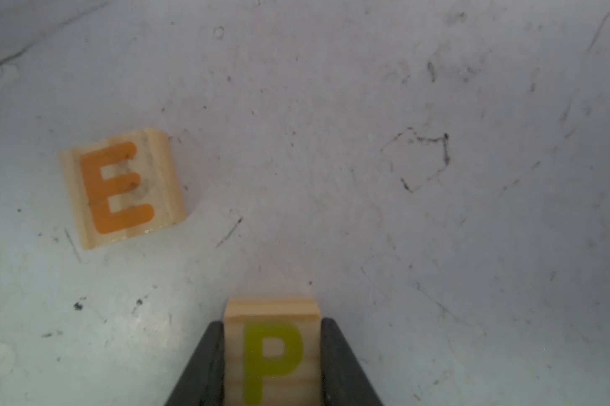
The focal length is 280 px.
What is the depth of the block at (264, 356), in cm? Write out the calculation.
Physical size ~ 2.8 cm
Opposite edges: (225, 357), (319, 356)
Apparent size = sqrt((319 - 225)**2 + (357 - 356)**2) = 94 px
Distance from the camera = focal length * physical size / apparent size = 280 * 2.8 / 94 = 8.3 cm
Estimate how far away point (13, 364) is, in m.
0.097
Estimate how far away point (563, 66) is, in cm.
10.7
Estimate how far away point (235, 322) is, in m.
0.083
